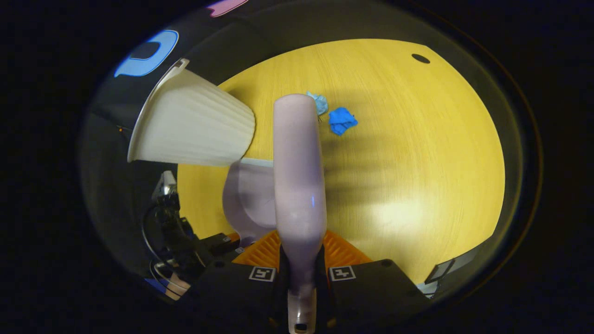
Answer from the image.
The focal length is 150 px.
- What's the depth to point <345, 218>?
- 221 millimetres.
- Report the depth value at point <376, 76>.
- I'd say 207 millimetres.
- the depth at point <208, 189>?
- Close to 384 millimetres.
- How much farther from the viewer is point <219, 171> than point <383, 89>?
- Around 157 millimetres, I think.
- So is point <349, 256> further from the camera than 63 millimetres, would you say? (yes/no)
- Yes
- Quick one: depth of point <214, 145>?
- Approximately 223 millimetres.
